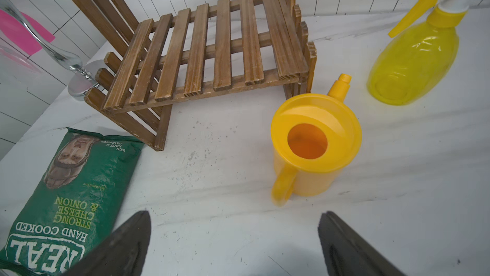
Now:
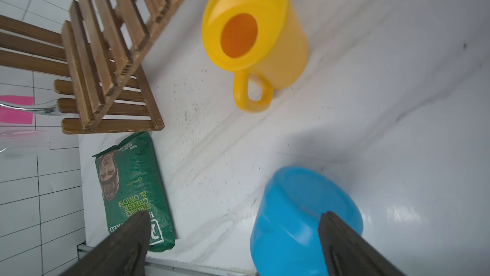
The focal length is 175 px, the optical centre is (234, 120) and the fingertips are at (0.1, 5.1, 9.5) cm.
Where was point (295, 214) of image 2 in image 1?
out of view
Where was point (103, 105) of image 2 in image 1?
[143, 103]
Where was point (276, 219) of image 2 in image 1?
out of view
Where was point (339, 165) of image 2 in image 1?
out of view
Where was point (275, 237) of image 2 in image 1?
out of view
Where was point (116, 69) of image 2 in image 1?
[180, 87]
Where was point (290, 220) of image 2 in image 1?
out of view
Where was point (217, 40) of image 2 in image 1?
[286, 131]
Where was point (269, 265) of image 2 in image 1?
out of view
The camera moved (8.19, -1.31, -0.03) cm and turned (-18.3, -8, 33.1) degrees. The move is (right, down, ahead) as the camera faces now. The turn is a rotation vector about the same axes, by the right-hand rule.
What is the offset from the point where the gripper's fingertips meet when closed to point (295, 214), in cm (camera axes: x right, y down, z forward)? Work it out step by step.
Same point in image 1: out of view, so can't triangulate
Estimated depth ≈ 15.7 cm
Right of the camera ≈ 5.5 cm
Down from the camera ≈ 7.9 cm
From the fingertips = (right, down, depth) - fingertips = (5.5, 7.9, 15.7) - (0.1, 5.1, 9.5) = (5.4, 2.8, 6.2) cm
Is that point where the fingertips would close? no
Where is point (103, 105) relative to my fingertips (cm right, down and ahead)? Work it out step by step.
Same point in image 1: (143, 103)
Lens distortion: small
Without the rotation = (143, 103) rotated by (18.3, 8, -33.1) degrees = (158, 95)
Shift in x = 158 - 103 = 55 px
Pixels from centre = 158 - 234 = -76 px
Depth = (focal length * move right - pixels from centre * move ahead) / shift = (175 * 8.19 - (-76) * (-0.03)) / 55 = (1433.25 - 2.28) / 55 = 1430.97 / 55 = 26.0 cm
Right of the camera = (x - centre x) * depth / focal length = (103 - 234) * 26.0 / 175 = -19.5 cm
Down from the camera = (y - centre y) * depth / focal length = (105 - 120) * 26.0 / 175 = -2.2 cm
From the fingertips = (right, down, depth) - fingertips = (-19.5, -2.2, 26.0) - (0.1, 5.1, 9.5) = (-19.6, -7.3, 16.5) cm
Is that point where the fingertips would close? no
